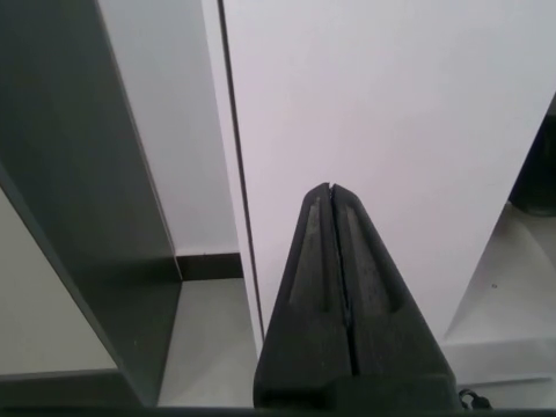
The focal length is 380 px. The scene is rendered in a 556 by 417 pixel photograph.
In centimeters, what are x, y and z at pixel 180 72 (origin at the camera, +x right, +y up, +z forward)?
(-14.9, 21.0, 59.3)

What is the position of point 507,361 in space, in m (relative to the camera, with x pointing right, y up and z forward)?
(0.380, -0.254, 0.595)

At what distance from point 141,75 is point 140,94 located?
0.100 feet

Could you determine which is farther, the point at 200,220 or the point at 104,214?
the point at 200,220

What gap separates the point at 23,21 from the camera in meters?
0.382

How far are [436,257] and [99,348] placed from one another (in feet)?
1.493

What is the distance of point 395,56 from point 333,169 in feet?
0.379

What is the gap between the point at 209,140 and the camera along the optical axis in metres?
0.665

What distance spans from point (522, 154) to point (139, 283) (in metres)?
0.567

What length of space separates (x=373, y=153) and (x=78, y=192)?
0.347 metres

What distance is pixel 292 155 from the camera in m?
0.354

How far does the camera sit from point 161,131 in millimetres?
654

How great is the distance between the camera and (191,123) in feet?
2.116

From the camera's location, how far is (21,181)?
1.204 feet

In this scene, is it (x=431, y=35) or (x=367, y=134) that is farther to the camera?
(x=367, y=134)

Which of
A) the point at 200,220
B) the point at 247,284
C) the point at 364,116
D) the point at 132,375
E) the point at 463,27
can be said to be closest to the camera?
the point at 463,27

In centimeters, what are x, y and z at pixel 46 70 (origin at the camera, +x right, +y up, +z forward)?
(-24.4, 14.6, 41.4)

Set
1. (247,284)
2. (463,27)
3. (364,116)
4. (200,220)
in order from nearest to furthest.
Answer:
(463,27), (364,116), (247,284), (200,220)

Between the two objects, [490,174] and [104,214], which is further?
[104,214]

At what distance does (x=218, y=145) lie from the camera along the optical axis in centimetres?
67.1

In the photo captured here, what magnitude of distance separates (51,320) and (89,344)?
0.064 m

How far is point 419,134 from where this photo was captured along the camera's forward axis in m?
0.336

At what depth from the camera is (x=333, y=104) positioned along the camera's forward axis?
319 mm
